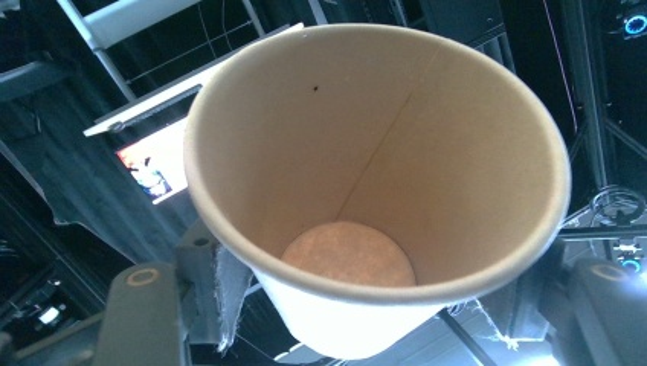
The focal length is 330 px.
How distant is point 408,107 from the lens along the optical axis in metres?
0.099

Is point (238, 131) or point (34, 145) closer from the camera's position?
point (238, 131)

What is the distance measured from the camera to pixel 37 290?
94.1cm

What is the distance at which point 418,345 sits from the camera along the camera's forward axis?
7.757 ft

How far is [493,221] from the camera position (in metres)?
0.079

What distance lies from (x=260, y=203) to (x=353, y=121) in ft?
0.130

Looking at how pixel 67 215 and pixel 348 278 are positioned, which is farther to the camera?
pixel 67 215

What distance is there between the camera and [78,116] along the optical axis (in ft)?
6.139

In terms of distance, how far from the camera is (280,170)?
0.109 meters

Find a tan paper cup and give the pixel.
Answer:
(377, 183)

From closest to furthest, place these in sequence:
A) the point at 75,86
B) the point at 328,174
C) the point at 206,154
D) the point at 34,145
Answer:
the point at 206,154 → the point at 328,174 → the point at 34,145 → the point at 75,86

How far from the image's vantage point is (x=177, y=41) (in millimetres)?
1923

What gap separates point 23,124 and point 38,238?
0.986 meters

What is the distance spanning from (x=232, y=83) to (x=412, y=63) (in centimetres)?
4.8

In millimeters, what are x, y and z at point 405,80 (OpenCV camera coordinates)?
(23, -29, 93)

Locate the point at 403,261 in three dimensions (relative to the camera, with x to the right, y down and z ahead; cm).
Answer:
(3.4, 3.3, 13.9)

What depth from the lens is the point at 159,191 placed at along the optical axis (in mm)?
2011

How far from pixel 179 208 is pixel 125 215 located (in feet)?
1.062
